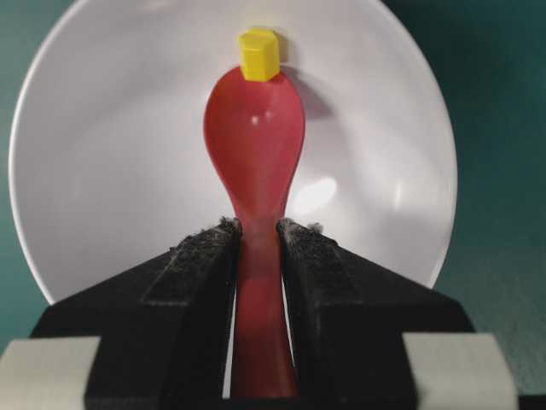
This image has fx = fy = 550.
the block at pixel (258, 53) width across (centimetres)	1.3
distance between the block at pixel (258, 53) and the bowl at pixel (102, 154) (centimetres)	7.8
